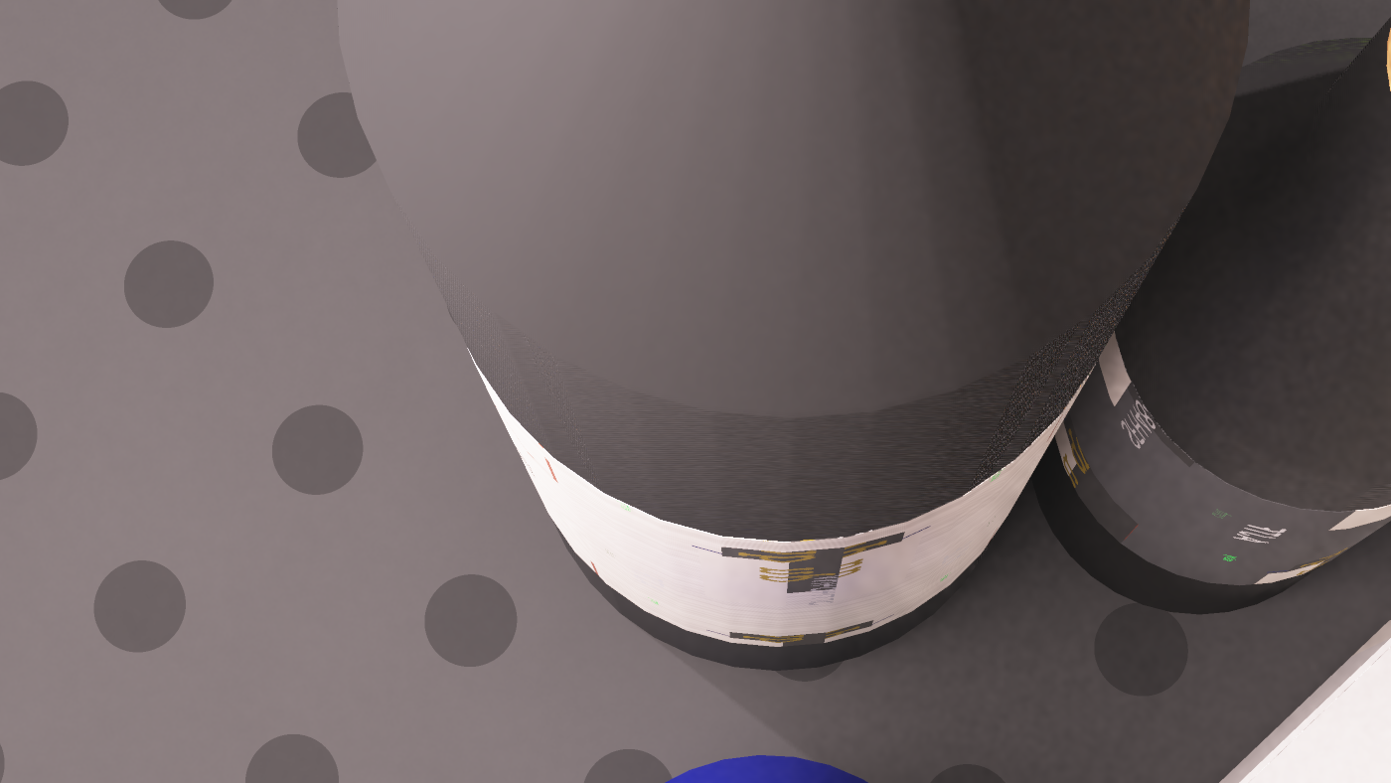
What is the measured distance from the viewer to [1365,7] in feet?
1.368

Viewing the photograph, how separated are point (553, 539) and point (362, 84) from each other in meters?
0.235

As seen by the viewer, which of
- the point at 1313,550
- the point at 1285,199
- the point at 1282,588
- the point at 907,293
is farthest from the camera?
the point at 1282,588

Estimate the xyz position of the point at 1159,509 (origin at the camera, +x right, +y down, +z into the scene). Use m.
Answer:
(0.070, 0.018, 0.395)

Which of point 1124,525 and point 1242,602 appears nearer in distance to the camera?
point 1124,525

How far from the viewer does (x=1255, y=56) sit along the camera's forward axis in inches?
16.37

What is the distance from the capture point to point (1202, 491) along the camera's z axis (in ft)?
1.212

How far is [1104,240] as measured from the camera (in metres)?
0.238

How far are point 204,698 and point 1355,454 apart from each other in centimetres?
22.8

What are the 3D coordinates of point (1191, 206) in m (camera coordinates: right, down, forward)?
(0.062, -0.023, 0.328)

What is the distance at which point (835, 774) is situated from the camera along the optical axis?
36.4 centimetres

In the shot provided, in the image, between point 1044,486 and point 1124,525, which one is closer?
point 1124,525

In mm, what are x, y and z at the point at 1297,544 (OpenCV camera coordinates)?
(89, 23, 385)

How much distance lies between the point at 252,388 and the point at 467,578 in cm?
5.4

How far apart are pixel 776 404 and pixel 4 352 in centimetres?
28.0

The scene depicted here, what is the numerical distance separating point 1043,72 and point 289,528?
0.928 feet

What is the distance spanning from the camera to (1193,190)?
245 millimetres

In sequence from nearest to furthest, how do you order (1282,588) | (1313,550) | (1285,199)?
(1285,199)
(1313,550)
(1282,588)

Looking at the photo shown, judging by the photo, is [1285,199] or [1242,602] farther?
[1242,602]

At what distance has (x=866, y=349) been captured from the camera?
235 mm

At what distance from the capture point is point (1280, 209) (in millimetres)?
307

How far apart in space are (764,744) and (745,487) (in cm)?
19.2

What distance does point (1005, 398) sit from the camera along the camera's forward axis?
261 mm
